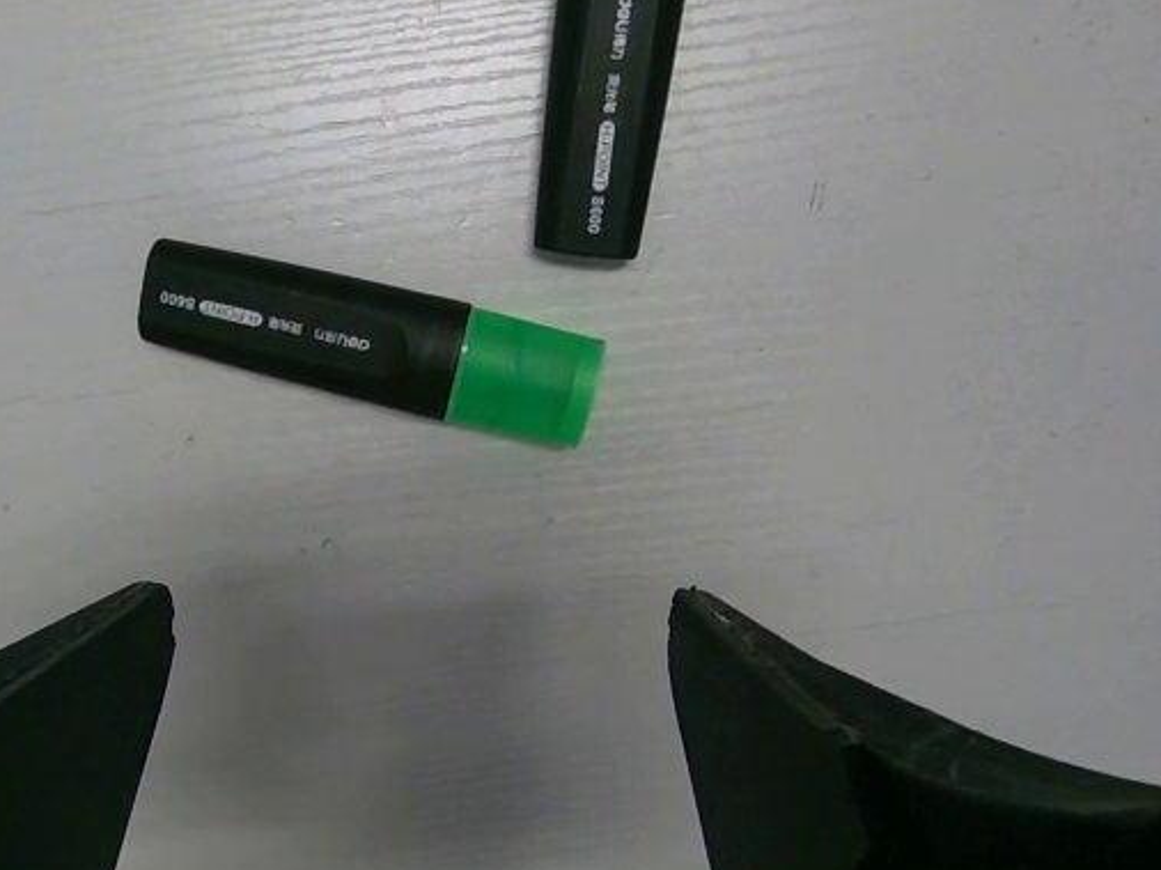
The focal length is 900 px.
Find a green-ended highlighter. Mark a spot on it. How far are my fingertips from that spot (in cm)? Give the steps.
Where the fingertips would meet: pixel (416, 606), depth ≈ 14.9 cm
Green-ended highlighter: pixel (443, 359), depth ≈ 20.0 cm
Forward = object depth − fingertip depth = 20.0 − 14.9 = 5.1 cm
Right of the fingertips ≈ 0.4 cm
Down from the fingertips ≈ -4.9 cm
Straight-line distance = √(forward² + right² + down²) = √(5.1² + 0.4² + (-4.9)²) = 7.1 cm
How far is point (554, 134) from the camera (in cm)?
19.7
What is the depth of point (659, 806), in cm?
24.7
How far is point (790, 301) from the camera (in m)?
0.215
